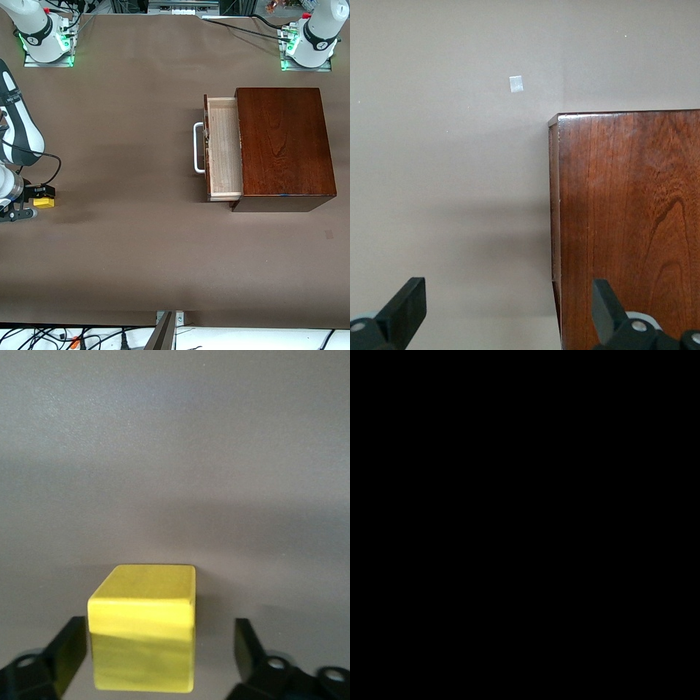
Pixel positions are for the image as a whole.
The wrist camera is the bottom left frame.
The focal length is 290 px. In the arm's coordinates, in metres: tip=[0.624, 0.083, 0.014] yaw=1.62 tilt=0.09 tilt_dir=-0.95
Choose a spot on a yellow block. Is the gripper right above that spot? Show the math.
Yellow block: at (141, 635)
Spot straight below the gripper: (163, 628)
Gap right in the picture ≈ -0.005 m
Gap up in the picture ≈ 0.015 m (measured in the arm's xy plane; from this camera angle, the point appears below the landing spot)
Picture right, in the arm's axes = (cos(yaw), sin(yaw)) = (cos(1.62), sin(1.62)) = (-0.049, 0.999)
Picture up, in the arm's axes = (-sin(yaw), cos(yaw)) = (-0.999, -0.049)
Move = gap right * picture right + gap up * picture up = -0.005 * (-0.049, 0.999) + 0.015 * (-0.999, -0.049) = (-0.015, -0.006) m
Goal = tip + move = (0.624, 0.083) + (-0.015, -0.006) = (0.609, 0.077) m
Distance to move = sqrt((-0.015)^2 + (-0.006)^2) = 0.016 m
Lined up (within 0.02 m)? 0.016 < 0.02, so yes
